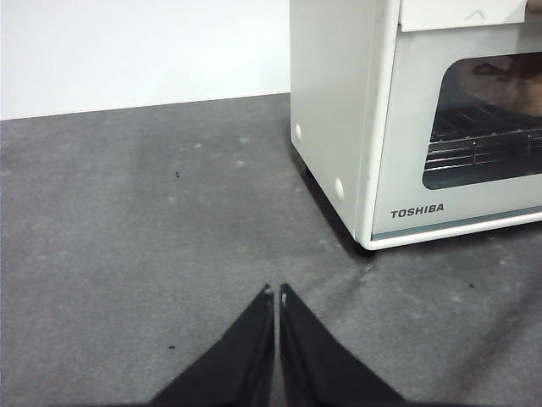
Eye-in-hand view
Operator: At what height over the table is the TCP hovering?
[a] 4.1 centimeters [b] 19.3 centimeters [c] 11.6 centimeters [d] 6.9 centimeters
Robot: c
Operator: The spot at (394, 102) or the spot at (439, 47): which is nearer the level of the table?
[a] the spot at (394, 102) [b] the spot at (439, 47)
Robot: a
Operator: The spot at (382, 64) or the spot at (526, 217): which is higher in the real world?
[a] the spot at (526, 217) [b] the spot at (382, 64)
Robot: b
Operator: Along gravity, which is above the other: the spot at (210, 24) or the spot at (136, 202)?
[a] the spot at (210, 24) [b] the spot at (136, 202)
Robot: a
